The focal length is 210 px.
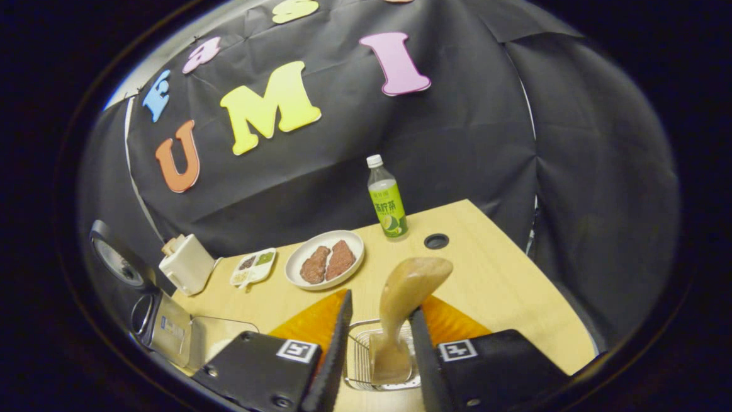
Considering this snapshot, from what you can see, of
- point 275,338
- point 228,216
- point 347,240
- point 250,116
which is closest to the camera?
point 275,338

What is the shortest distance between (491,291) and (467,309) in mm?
52

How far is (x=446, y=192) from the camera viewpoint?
679 mm

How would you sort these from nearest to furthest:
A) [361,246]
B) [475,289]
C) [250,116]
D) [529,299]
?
[529,299], [475,289], [361,246], [250,116]

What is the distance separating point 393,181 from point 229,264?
656mm

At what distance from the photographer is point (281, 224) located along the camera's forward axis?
71.3 cm

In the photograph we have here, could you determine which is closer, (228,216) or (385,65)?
(385,65)

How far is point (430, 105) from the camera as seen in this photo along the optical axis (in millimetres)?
555

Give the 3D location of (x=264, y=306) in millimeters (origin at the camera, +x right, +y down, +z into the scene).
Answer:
(-236, 254, 361)

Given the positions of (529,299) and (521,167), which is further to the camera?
(521,167)

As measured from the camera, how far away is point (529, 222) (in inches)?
26.22

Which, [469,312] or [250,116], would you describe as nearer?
[469,312]

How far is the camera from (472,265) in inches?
12.09

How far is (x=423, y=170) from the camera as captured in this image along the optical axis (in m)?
0.651

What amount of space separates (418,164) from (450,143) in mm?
138

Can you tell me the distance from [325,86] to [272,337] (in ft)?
2.311

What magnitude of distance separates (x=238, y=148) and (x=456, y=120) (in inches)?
30.37

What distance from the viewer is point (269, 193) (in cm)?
66.5

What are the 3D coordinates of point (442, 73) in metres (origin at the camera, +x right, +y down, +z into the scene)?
(0.244, -0.508, 0.498)

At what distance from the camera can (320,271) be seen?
411mm

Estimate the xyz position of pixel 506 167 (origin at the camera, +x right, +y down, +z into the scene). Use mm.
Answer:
(515, -168, 600)

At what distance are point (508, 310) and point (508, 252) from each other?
0.452ft

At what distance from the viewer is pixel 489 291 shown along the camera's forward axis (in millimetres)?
242
